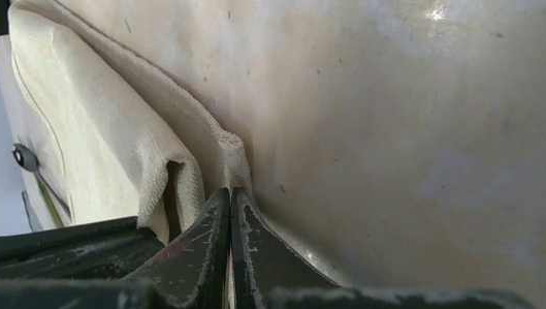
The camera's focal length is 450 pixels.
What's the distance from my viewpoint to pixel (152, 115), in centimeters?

16.8 cm.

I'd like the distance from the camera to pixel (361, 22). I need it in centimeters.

9.4 cm.

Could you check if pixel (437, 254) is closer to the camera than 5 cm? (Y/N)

N.

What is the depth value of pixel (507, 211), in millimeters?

81 mm.

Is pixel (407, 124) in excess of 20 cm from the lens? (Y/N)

N.

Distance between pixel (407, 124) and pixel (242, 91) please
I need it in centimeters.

5.9 cm.

